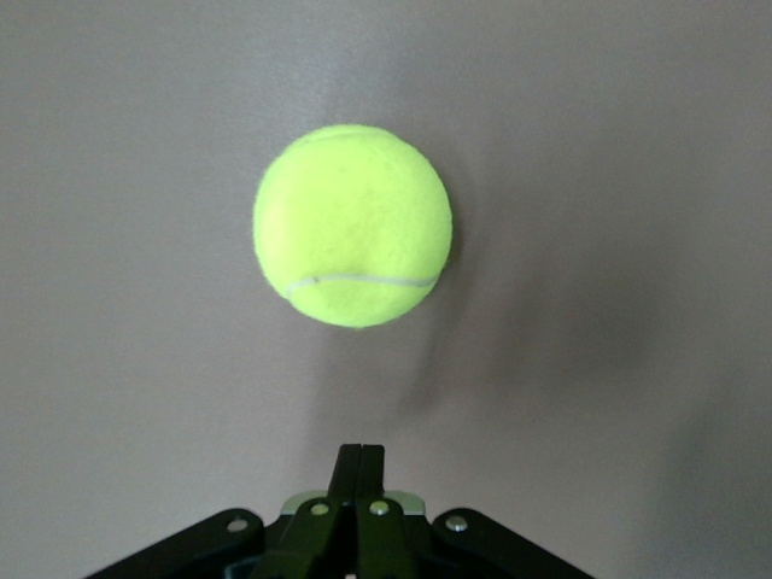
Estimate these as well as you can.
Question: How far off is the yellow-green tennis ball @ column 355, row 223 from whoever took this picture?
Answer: 5.0 inches

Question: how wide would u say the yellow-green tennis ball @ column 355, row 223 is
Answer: 2.3 inches

